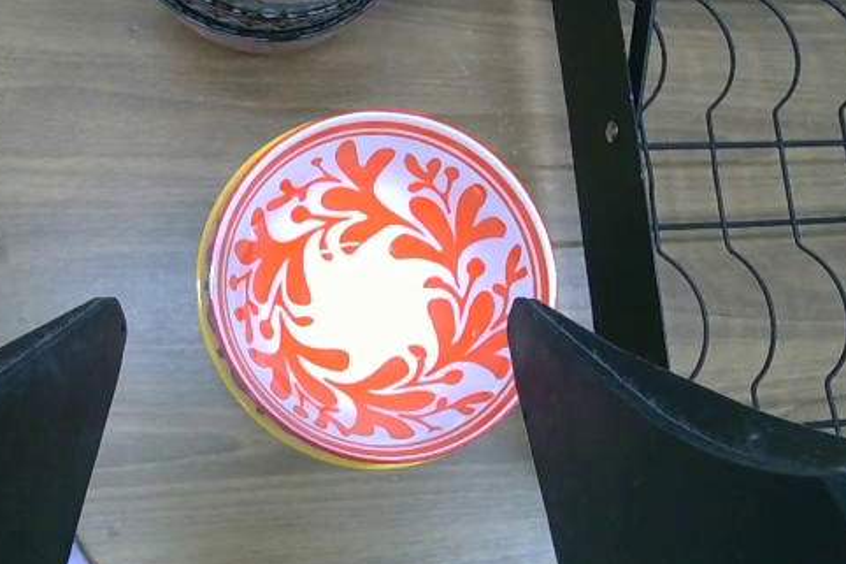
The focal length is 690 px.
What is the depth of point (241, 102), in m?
0.315
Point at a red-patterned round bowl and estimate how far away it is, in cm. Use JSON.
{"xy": [376, 243], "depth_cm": 26.8}
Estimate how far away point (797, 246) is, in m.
0.336
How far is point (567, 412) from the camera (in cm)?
11.3
